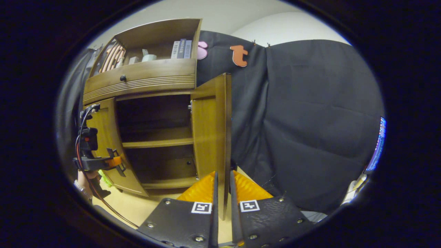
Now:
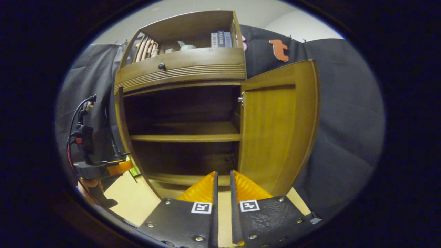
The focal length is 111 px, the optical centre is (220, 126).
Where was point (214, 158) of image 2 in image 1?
[176, 161]
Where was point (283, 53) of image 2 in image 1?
[242, 59]
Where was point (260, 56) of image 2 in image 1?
[219, 62]
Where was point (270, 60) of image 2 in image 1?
[229, 66]
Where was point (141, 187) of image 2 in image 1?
[116, 195]
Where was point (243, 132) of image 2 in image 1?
[194, 136]
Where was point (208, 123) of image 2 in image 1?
[166, 129]
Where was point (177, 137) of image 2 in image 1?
[138, 144]
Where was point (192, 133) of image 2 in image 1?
[151, 140]
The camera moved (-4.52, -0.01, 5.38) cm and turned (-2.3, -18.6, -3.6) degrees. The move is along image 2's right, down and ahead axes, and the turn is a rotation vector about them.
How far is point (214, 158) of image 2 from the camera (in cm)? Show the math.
Same point in image 1: (176, 161)
Lens distortion: too large to triangulate
Estimated depth: about 74.2 cm
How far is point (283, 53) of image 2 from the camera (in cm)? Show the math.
Same point in image 1: (242, 59)
Lens distortion: too large to triangulate
Estimated depth: about 67.1 cm
